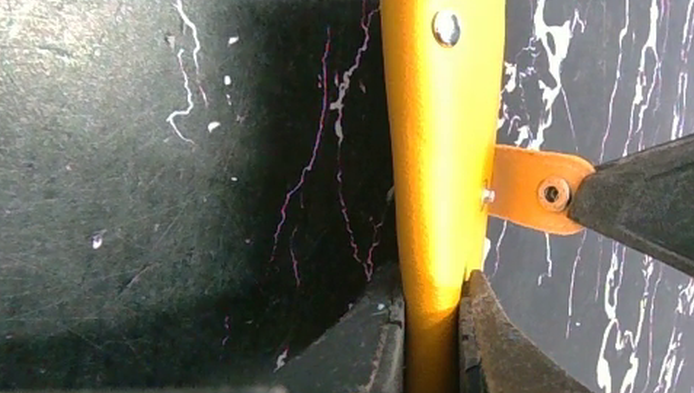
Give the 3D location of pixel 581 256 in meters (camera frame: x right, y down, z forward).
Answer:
(0.101, 0.026, 0.259)

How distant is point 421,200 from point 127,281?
54 millimetres

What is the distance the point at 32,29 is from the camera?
101mm

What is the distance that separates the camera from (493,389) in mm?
77

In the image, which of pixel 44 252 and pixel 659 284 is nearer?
pixel 44 252

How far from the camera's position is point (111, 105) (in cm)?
11.1

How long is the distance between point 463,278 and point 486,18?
0.161 ft

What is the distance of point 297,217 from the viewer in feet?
0.468

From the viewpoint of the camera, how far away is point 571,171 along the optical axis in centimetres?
15.7

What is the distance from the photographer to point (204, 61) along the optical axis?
121 millimetres

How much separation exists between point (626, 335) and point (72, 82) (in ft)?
0.981

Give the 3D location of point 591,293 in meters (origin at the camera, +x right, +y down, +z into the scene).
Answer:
(0.112, 0.044, 0.274)

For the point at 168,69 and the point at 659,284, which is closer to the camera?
the point at 168,69

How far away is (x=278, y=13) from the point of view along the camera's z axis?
0.431 feet

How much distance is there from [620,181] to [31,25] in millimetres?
126

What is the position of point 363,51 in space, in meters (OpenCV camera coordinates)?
(0.004, -0.034, 0.150)

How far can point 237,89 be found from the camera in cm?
12.7

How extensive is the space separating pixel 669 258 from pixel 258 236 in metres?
0.099

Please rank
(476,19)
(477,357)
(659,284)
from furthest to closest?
(659,284), (476,19), (477,357)

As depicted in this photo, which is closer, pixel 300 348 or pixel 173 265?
pixel 173 265

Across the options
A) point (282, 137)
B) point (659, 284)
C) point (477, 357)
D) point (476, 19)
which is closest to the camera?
point (477, 357)

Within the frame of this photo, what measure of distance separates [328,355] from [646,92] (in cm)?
25.3

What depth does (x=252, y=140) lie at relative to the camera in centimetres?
13.1
